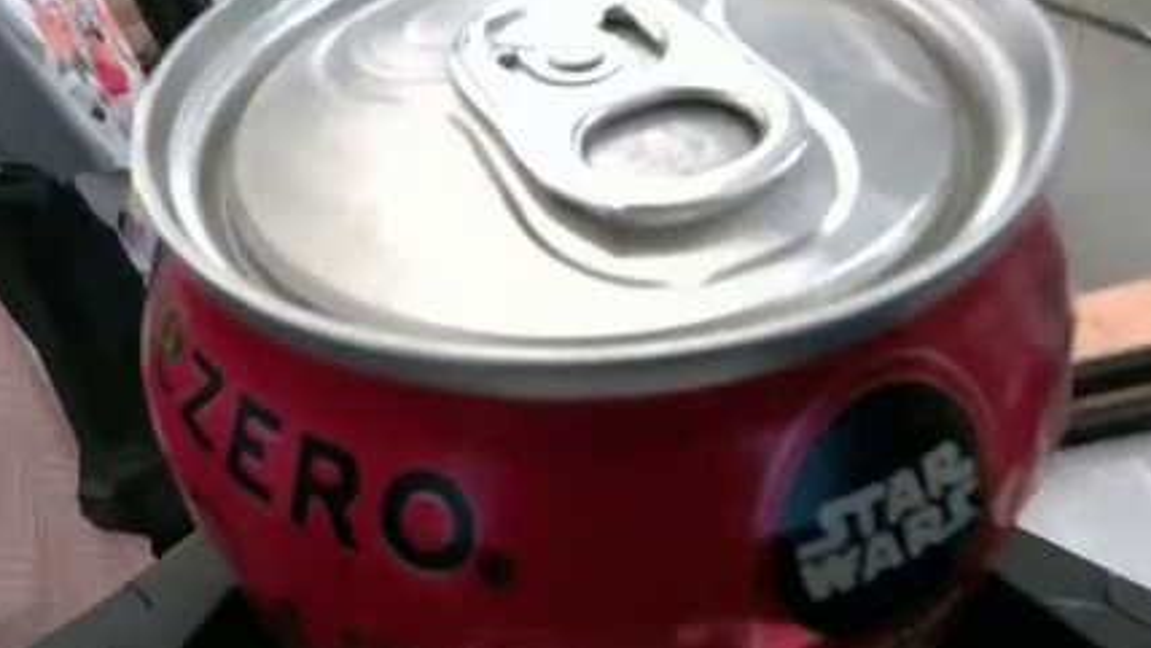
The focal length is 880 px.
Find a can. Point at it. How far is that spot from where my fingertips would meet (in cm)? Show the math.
Where the fingertips would meet: at (591, 524), depth ≈ 10.9 cm
Can: at (603, 358), depth ≈ 5.5 cm
Ahead = object depth - fingertip depth = 5.5 - 10.9 = -5.4 cm
Right of the fingertips ≈ -0.4 cm
Down from the fingertips ≈ -2.0 cm
Straight-line distance = sqrt(ahead^2 + right^2 + down^2) = sqrt((-5.4)^2 + (-0.4)^2 + (-2.0)^2) = 5.8 cm
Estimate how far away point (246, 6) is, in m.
0.081
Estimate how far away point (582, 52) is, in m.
0.072
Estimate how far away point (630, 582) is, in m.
0.060
